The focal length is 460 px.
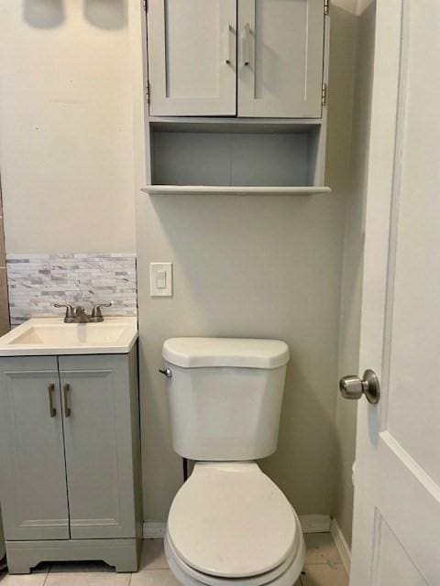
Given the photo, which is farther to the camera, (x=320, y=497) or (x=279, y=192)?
(x=320, y=497)

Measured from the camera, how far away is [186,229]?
5.62 feet

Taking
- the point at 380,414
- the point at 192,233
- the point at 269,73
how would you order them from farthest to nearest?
the point at 192,233 → the point at 269,73 → the point at 380,414

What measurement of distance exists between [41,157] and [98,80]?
0.37 metres

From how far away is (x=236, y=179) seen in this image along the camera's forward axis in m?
1.71

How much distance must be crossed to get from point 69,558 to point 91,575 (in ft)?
0.34

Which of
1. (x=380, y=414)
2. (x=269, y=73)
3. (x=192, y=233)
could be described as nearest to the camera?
(x=380, y=414)

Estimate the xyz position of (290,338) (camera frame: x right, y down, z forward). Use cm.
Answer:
(28, 18, 180)

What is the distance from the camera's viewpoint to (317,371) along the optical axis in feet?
5.98

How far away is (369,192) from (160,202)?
0.98 metres

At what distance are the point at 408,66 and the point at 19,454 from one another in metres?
1.61

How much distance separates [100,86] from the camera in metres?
1.75

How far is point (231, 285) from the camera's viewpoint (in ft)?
5.77

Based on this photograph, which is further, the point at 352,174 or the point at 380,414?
the point at 352,174

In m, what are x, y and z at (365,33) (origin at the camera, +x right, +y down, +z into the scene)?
(0.48, -0.86, 1.52)

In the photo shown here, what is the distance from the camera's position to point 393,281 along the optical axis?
2.51 ft

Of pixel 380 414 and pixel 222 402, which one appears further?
pixel 222 402

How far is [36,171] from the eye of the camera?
180cm

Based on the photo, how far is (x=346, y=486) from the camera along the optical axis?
1720 millimetres

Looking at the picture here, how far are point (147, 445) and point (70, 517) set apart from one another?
37 cm

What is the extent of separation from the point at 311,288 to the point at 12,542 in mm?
1439

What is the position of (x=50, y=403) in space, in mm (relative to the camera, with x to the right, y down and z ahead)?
(-577, 377, 1564)

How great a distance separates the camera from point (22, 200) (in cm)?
182
